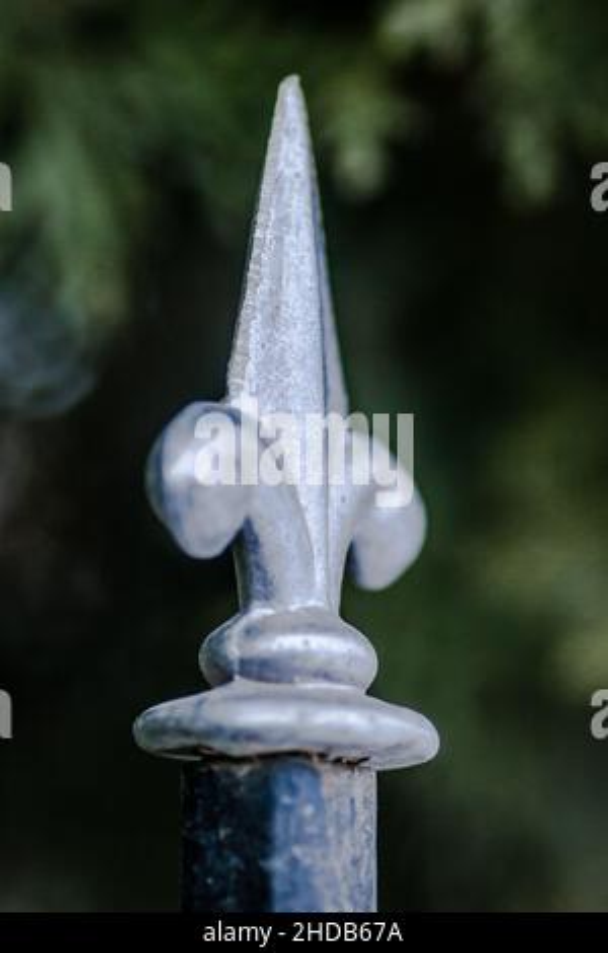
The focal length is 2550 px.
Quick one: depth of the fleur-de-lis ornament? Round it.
~46 centimeters
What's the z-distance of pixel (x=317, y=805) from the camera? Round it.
~45 centimeters
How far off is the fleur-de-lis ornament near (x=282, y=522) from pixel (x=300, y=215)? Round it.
~7 centimeters
